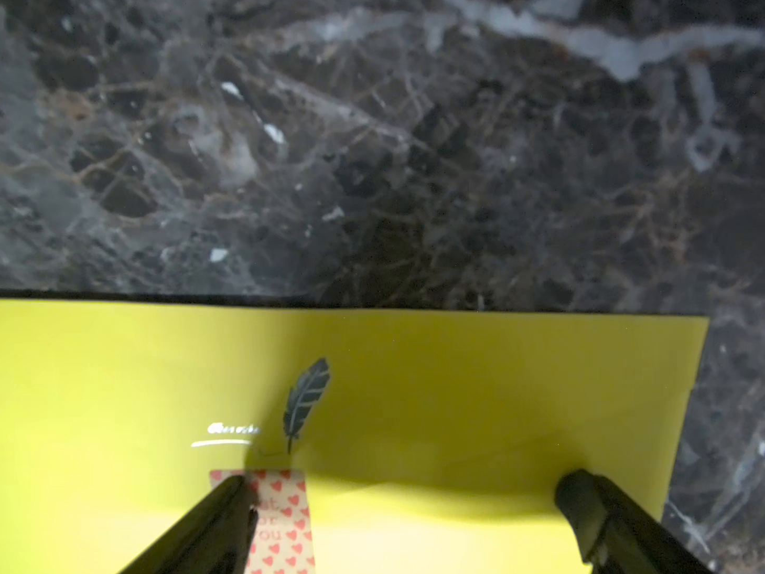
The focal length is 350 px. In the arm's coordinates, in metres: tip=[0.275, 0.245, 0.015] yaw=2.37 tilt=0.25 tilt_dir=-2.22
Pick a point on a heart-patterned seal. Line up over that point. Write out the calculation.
Heart-patterned seal: at (289, 525)
Where the gripper would land: (413, 486)
Offset right in the image ≈ -0.034 m
Offset up in the image ≈ -0.012 m
Image right, in the arm's axes = (cos(yaw), sin(yaw)) = (cos(2.37), sin(2.37)) = (-0.717, 0.697)
Image up, in the arm's axes = (-sin(yaw), cos(yaw)) = (-0.697, -0.717)
Move = offset right * image right + offset up * image up = -0.034 * (-0.717, 0.697) + (-0.012) * (-0.697, -0.717) = (0.033, -0.015) m
Goal = tip + move = (0.275, 0.245) + (0.033, -0.015) = (0.308, 0.230) m
Distance to move = sqrt(0.033^2 + (-0.015)^2) = 0.036 m
Lined up before the move (within 0.02 m)? 0.036 >= 0.02, so no
